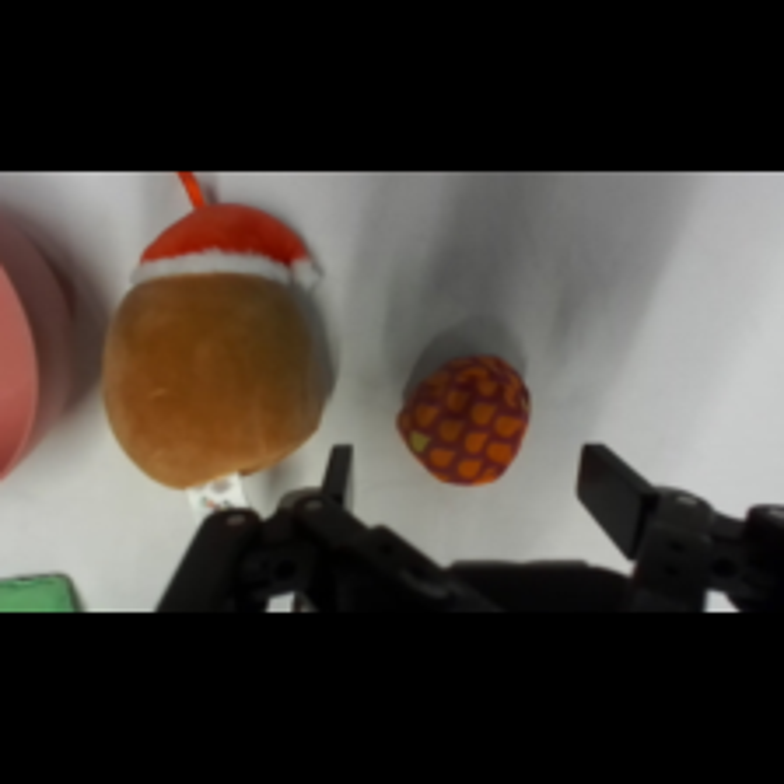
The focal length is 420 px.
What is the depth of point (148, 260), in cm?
17.8
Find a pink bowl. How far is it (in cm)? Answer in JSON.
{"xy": [36, 323], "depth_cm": 18.0}
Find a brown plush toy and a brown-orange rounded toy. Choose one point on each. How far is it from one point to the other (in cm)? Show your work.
Brown plush toy: at (211, 369), depth ≈ 16.7 cm
Brown-orange rounded toy: at (467, 421), depth ≈ 20.0 cm
Gap in the image plane ≈ 10.9 cm
Depth gap = 20.0 - 16.7 = 3.3 cm
Total distance = √(gap in the image plane² + depth gap²) = √(10.9² + 3.3²) = 11.4 cm
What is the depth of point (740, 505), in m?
0.268
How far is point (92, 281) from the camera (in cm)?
22.8
